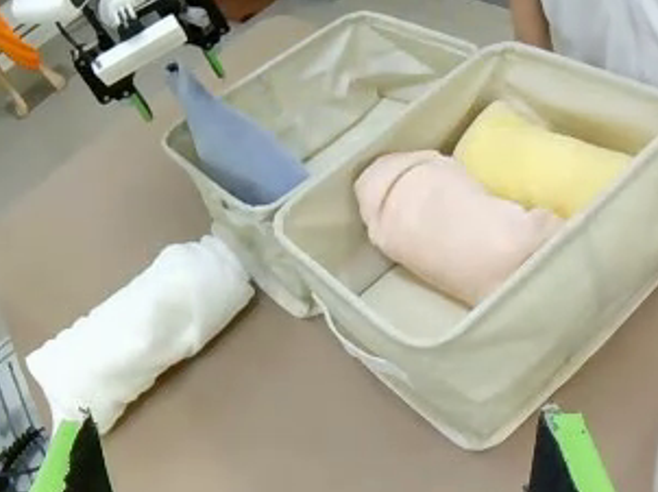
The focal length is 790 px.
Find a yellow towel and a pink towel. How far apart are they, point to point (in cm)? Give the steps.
Yellow towel: pixel (532, 166), depth ~ 63.8 cm
Pink towel: pixel (430, 216), depth ~ 64.5 cm
Difference in the image plane ~ 9.5 cm
Depth difference = 64.5 - 63.8 = 0.7 cm
Distance = sqrt(difference in the image plane**2 + depth difference**2) = sqrt(9.5**2 + 0.7**2) = 9.5 cm
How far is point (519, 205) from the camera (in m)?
0.617
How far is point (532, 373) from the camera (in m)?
0.542
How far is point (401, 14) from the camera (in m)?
2.902
